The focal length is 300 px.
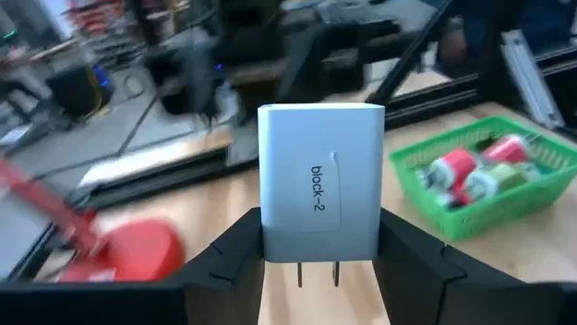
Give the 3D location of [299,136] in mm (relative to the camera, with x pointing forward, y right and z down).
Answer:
(81, 3, -7)

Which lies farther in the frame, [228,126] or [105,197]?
[228,126]

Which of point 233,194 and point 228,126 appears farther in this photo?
point 228,126

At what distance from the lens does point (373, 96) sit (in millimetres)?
458

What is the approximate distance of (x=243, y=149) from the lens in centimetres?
49.4

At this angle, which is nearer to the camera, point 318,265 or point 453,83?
point 318,265

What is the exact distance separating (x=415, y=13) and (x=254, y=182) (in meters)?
0.673

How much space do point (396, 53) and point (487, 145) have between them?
0.431 meters

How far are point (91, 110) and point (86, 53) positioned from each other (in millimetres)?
951

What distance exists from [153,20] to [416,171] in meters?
0.747

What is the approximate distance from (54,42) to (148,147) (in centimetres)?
259.8

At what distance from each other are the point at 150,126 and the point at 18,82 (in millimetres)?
2036

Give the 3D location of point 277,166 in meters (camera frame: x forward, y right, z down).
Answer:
(0.083, -0.003, 0.001)

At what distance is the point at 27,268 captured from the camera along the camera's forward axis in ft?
1.201

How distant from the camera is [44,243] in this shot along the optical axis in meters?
0.408

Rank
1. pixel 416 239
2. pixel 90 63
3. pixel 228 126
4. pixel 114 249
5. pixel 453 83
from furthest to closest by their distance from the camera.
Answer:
1. pixel 90 63
2. pixel 228 126
3. pixel 453 83
4. pixel 114 249
5. pixel 416 239

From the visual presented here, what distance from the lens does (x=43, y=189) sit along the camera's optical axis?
0.325 metres

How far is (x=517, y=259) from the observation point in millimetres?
260

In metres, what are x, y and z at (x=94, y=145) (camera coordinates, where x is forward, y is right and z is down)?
(3.028, -1.957, -0.172)

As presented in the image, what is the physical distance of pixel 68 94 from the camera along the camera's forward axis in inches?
142.85

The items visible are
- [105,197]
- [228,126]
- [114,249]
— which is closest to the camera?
[114,249]

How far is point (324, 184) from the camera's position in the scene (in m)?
0.084

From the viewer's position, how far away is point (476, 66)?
0.476 metres
